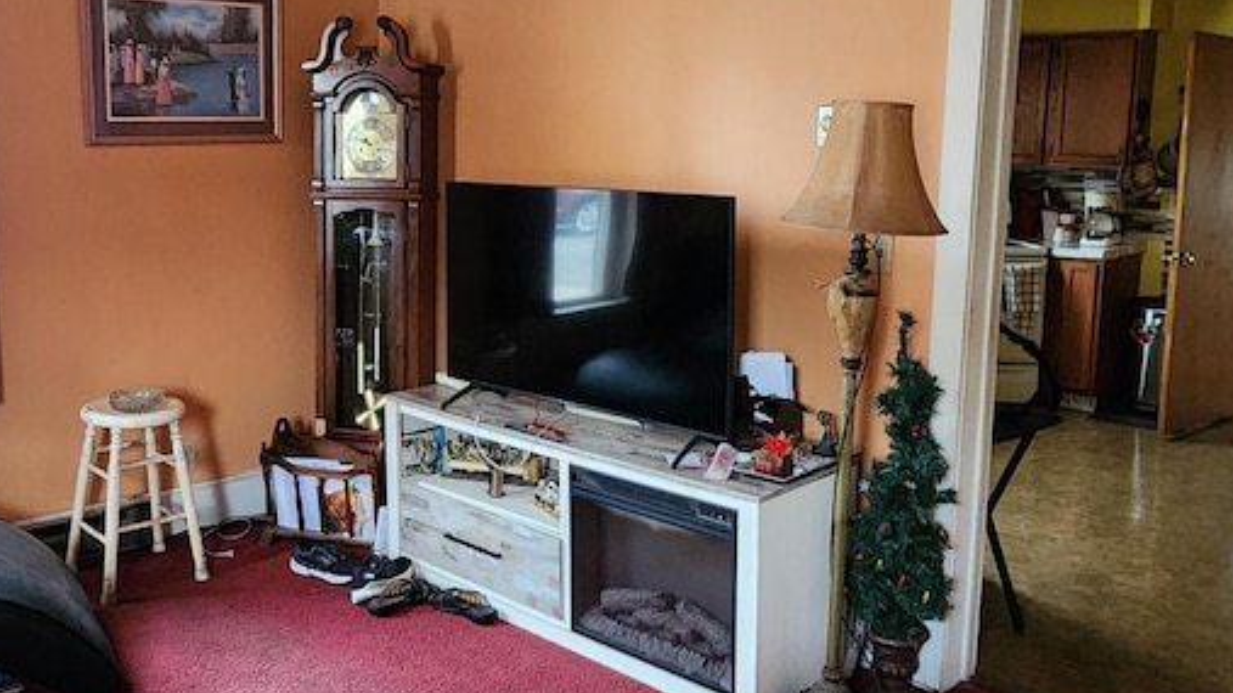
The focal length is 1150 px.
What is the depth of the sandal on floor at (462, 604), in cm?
358.8
